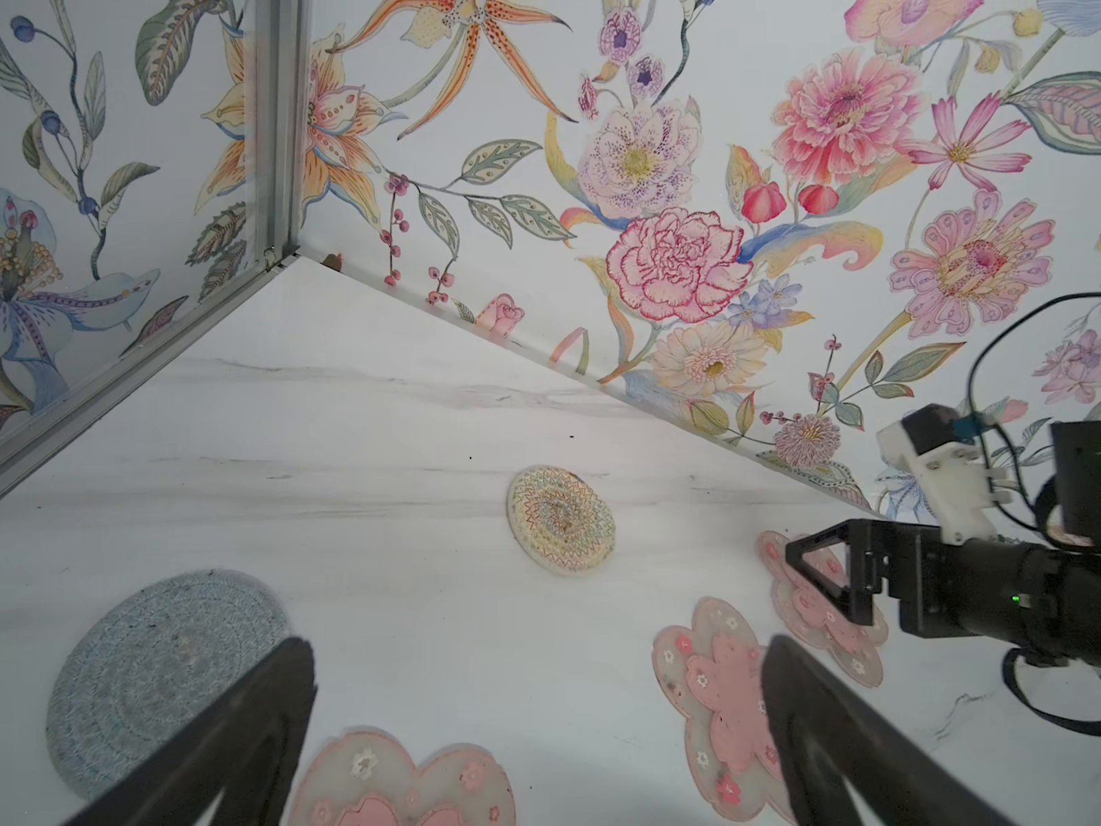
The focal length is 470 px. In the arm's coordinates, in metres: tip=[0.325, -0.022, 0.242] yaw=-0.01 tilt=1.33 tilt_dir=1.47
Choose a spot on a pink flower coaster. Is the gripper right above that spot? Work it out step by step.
Pink flower coaster: at (363, 784)
Where the gripper would land: below the picture
Offset right in the picture ≈ -0.007 m
Offset up in the picture ≈ 0.025 m
Picture right, in the arm's axes = (cos(yaw), sin(yaw)) = (cos(-0.01), sin(-0.01)) = (1.000, -0.010)
Picture up, in the arm's axes = (-sin(yaw), cos(yaw)) = (0.010, 1.000)
Move = offset right × picture right + offset up × picture up = -0.007 × (1.000, -0.010) + 0.025 × (0.010, 1.000) = (-0.007, 0.025) m
Target = tip + move = (0.325, -0.022) + (-0.007, 0.025) = (0.318, 0.003) m
Distance to move = √((-0.007)² + 0.025²) = 0.026 m
Lined up (within 0.02 m)? 0.026 ≥ 0.02, so no
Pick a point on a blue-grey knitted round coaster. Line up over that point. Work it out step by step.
Blue-grey knitted round coaster: at (175, 643)
Where the gripper would land: below the picture
Offset right in the picture ≈ -0.124 m
Offset up in the picture ≈ 0.077 m
Picture right, in the arm's axes = (cos(yaw), sin(yaw)) = (cos(-0.01), sin(-0.01)) = (1.000, -0.010)
Picture up, in the arm's axes = (-sin(yaw), cos(yaw)) = (0.010, 1.000)
Move = offset right × picture right + offset up × picture up = -0.124 × (1.000, -0.010) + 0.077 × (0.010, 1.000) = (-0.123, 0.078) m
Target = tip + move = (0.325, -0.022) + (-0.123, 0.078) = (0.202, 0.056) m
Distance to move = √((-0.123)² + 0.078²) = 0.146 m
Lined up before the move (within 0.02 m)? 0.146 ≥ 0.02, so no
